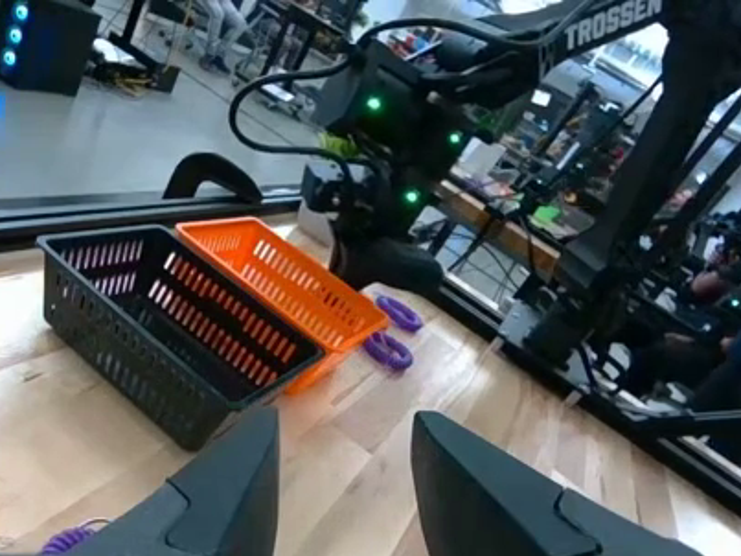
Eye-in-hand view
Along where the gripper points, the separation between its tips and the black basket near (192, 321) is 31 cm.
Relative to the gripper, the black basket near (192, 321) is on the left.
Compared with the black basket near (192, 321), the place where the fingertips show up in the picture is lower.
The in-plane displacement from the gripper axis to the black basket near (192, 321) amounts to 9 cm left and 8 cm down.
